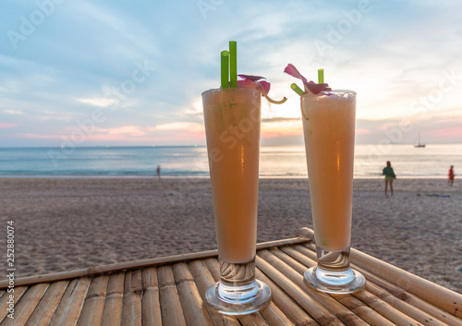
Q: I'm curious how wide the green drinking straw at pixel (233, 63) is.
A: 0.8 cm
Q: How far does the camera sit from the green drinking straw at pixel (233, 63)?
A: 40.7 cm
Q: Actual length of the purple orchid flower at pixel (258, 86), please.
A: 5.7 cm
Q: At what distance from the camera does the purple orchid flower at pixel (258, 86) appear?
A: 41.5 cm
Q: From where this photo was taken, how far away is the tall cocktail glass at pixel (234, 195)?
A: 40.8 cm
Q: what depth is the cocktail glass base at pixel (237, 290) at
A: 41.4 cm
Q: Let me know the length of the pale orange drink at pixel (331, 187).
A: 23.8 cm
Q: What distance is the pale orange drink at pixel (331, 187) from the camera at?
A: 45.0 cm
